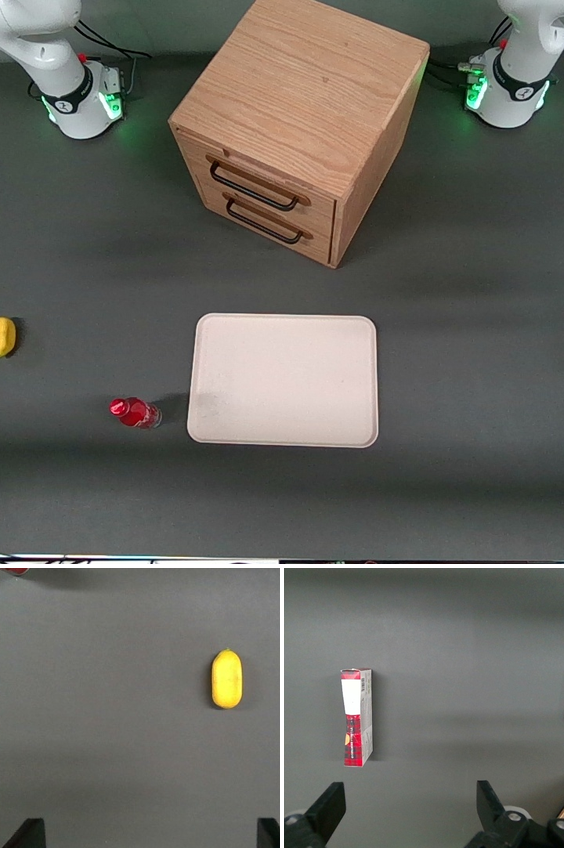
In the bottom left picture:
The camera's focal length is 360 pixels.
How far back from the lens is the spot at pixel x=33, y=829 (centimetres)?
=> 14 cm
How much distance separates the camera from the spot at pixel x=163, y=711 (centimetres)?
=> 57 cm
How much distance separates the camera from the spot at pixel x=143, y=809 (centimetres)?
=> 60 cm
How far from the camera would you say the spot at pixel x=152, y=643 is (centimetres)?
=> 56 cm
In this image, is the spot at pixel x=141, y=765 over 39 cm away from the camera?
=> yep
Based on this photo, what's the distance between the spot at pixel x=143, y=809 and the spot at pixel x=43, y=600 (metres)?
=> 0.37 m
